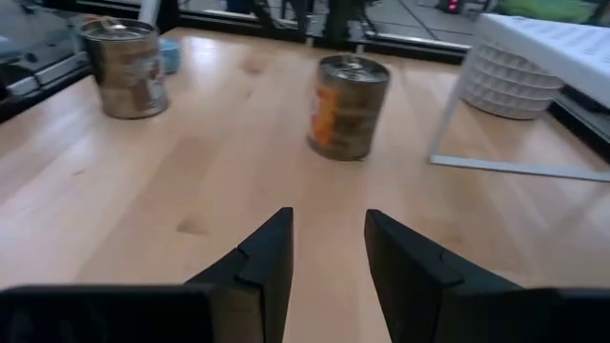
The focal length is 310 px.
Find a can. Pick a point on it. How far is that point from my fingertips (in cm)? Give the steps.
Where the fingertips would meet: pixel (333, 223), depth ~ 10.9 cm
Can: pixel (353, 82), depth ~ 28.6 cm
Ahead = object depth - fingertip depth = 28.6 - 10.9 = 17.7 cm
Right of the fingertips ~ 3.6 cm
Down from the fingertips ~ -10.0 cm
Distance = sqrt(ahead**2 + right**2 + down**2) = sqrt(17.7**2 + 3.6**2 + (-10.0)**2) = 20.6 cm
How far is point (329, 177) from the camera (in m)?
0.309
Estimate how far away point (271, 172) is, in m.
0.306
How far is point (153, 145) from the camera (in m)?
0.322
